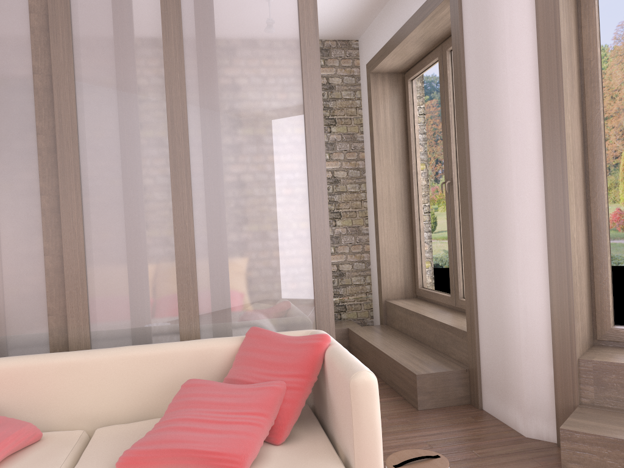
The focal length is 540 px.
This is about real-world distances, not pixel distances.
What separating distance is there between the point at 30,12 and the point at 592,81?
9.92 feet

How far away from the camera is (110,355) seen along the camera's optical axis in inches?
95.5

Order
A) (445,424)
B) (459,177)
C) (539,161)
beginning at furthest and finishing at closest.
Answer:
(459,177) → (445,424) → (539,161)

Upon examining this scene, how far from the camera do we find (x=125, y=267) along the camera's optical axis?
2.72 metres

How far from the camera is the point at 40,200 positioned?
269 centimetres

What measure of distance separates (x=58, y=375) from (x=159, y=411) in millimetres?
470

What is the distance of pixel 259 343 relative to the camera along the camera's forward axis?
7.92 feet

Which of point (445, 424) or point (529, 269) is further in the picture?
point (445, 424)

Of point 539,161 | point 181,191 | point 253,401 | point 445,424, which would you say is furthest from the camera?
point 445,424

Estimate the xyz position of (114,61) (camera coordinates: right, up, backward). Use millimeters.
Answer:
(-989, 867, -2712)

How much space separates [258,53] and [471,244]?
5.95 ft

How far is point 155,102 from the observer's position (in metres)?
2.75

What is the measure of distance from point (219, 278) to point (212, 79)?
3.34ft

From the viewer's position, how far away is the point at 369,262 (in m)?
5.85

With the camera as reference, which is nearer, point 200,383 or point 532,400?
point 200,383

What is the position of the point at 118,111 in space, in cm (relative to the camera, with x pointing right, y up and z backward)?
(-97, 61, -272)

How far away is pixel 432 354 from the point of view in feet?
13.4

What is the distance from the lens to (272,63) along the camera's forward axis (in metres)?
2.81

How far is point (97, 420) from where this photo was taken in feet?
7.90

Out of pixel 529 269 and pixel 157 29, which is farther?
pixel 529 269

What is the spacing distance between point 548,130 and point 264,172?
1.53 m

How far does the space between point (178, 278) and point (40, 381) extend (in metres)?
0.75

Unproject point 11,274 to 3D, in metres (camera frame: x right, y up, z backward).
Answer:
(-1.48, -0.20, -2.67)
